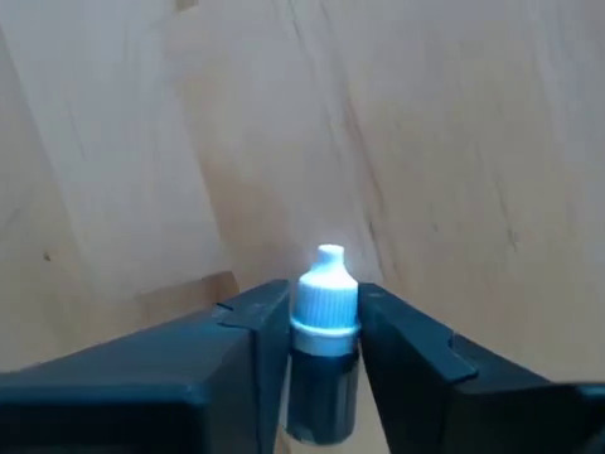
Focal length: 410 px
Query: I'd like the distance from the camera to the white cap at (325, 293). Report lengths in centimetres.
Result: 9.1 centimeters
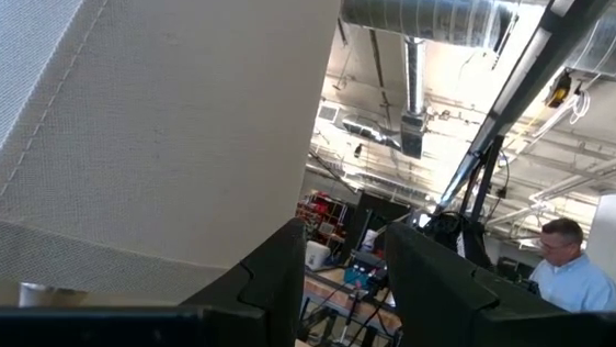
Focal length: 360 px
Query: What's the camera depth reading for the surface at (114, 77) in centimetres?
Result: 12.6 centimeters
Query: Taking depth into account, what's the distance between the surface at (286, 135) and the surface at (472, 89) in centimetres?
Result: 387.8 centimeters
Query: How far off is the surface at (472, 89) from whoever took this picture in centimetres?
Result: 357.5 centimeters
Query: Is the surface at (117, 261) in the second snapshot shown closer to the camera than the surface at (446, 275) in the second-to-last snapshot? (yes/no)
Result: no
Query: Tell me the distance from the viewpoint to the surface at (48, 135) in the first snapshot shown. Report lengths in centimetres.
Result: 10.4 centimeters
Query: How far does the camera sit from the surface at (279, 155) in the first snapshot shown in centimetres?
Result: 9.9 centimeters
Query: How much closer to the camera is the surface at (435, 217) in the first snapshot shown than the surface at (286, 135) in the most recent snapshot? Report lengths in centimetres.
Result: 9.8 centimeters
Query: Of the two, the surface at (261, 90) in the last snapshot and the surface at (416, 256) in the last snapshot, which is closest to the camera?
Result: the surface at (416, 256) in the last snapshot
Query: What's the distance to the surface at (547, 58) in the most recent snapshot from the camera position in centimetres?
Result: 185.1 centimeters
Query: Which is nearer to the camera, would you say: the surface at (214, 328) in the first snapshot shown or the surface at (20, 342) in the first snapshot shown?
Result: the surface at (214, 328) in the first snapshot shown
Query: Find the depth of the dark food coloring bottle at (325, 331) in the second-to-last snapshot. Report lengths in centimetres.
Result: 9.1 centimeters
